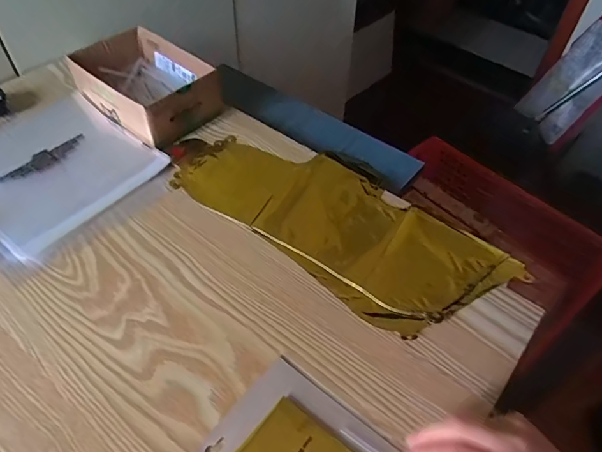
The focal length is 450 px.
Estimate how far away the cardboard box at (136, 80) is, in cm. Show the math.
Edges: (85, 47), (201, 125)
Real size ≈ 20.3 cm
Apparent size = √((201 − 85)² + (125 − 47)²) = 140 px
Depth = focal length × real size ÷ apparent size = 450 × 20.3 ÷ 140 = 65.2 cm
